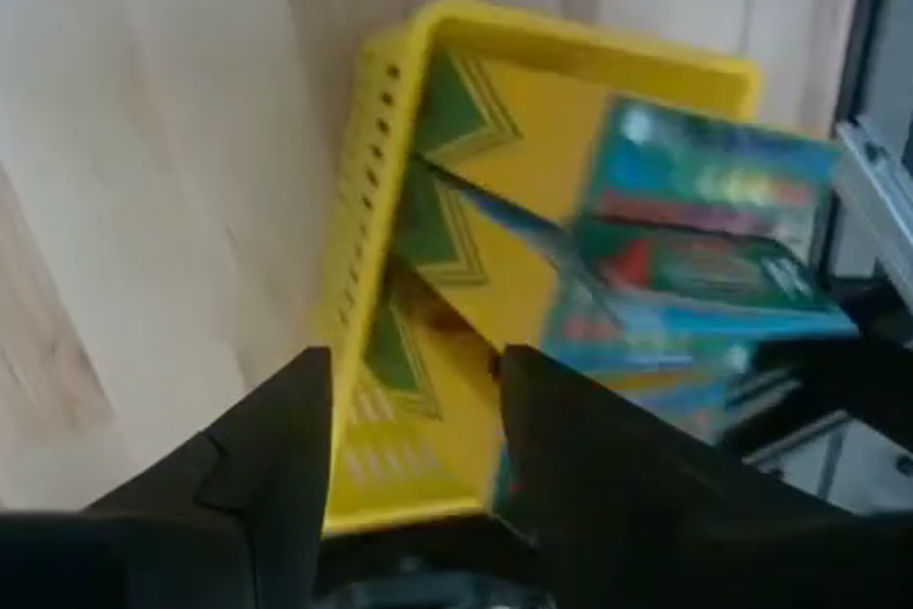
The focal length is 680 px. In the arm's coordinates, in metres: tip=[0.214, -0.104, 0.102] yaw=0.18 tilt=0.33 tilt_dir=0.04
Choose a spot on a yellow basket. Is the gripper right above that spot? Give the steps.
Yellow basket: at (380, 228)
Spot straight below the gripper: (275, 179)
Error right in the image ≈ 0.015 m
Error up in the image ≈ 0.002 m
Image right, in the arm's axes = (cos(yaw), sin(yaw)) = (cos(0.18), sin(0.18)) = (0.984, 0.179)
Image up, in the arm's axes = (-sin(yaw), cos(yaw)) = (-0.179, 0.984)
Move = error right * image right + error up * image up = 0.015 * (0.984, 0.179) + 0.002 * (-0.179, 0.984) = (0.014, 0.005) m
Target = tip + move = (0.214, -0.104) + (0.014, 0.005) = (0.228, -0.099) m
Distance to move = sqrt(0.014^2 + 0.005^2) = 0.015 m
Lined up (within 0.02 m)? 0.015 < 0.02, so yes
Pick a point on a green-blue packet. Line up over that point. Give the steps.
Green-blue packet: at (703, 220)
Spot straight below the gripper: (275, 179)
Error right in the image ≈ 0.071 m
Error up in the image ≈ 0.012 m, after correcting for the viewing angle (in raw pixels, the point is below the landing spot)
Image right, in the arm's axes = (cos(yaw), sin(yaw)) = (cos(0.18), sin(0.18)) = (0.984, 0.179)
Image up, in the arm's axes = (-sin(yaw), cos(yaw)) = (-0.179, 0.984)
Move = error right * image right + error up * image up = 0.071 * (0.984, 0.179) + 0.012 * (-0.179, 0.984) = (0.068, 0.025) m
Target = tip + move = (0.214, -0.104) + (0.068, 0.025) = (0.282, -0.079) m
Distance to move = sqrt(0.068^2 + 0.025^2) = 0.072 m
Already lined up (within 0.02 m)? 0.072 >= 0.02, so no
